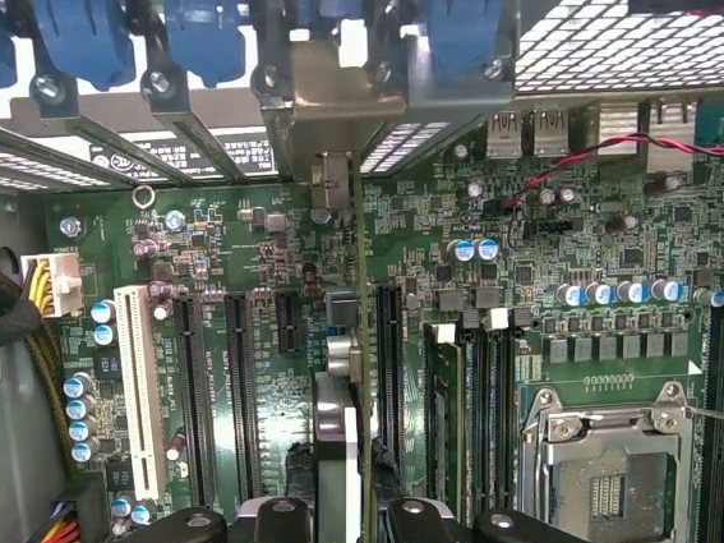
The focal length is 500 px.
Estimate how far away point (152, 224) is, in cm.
20.1
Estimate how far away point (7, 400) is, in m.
0.181
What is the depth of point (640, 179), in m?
0.203
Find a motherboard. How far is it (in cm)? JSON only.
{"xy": [540, 331], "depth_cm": 21.1}
